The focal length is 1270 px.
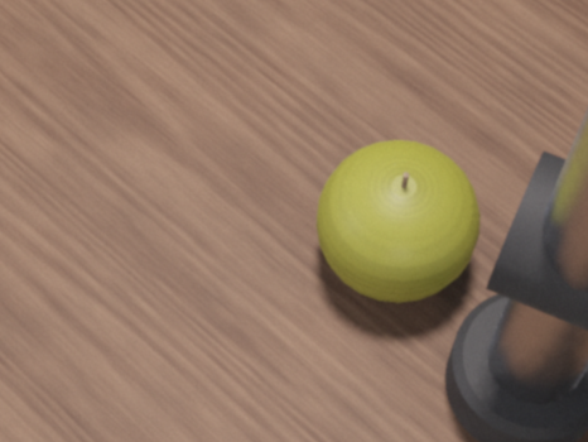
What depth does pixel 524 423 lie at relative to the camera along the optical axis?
21.03 inches

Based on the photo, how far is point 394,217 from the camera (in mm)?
542

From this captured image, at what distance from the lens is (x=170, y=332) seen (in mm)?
587

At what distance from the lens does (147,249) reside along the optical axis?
0.606m

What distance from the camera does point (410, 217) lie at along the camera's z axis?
1.778 ft

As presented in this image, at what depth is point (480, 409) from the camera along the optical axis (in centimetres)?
53.9

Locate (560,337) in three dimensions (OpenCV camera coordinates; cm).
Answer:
(9.7, 4.3, 47.1)

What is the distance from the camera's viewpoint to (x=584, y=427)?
0.539 meters

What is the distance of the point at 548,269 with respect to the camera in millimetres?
428

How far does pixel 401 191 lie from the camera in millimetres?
545
